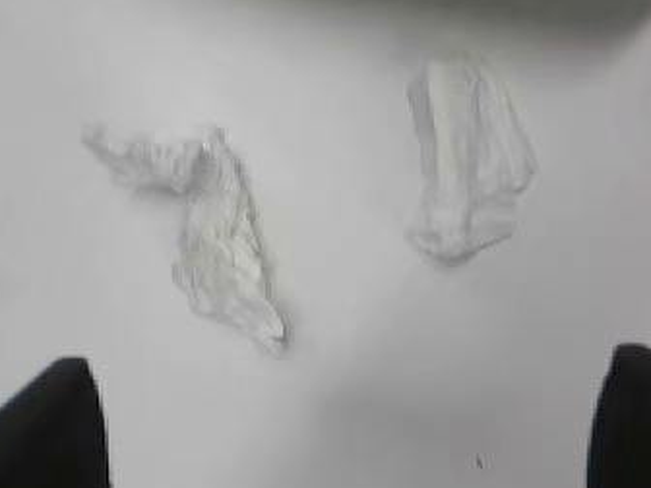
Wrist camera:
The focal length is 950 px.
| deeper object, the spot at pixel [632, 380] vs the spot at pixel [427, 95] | the spot at pixel [427, 95] |
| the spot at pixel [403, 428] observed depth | 0.342 m |
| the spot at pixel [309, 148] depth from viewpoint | 0.334 m |
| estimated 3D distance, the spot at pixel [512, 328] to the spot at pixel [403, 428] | 0.053 m |
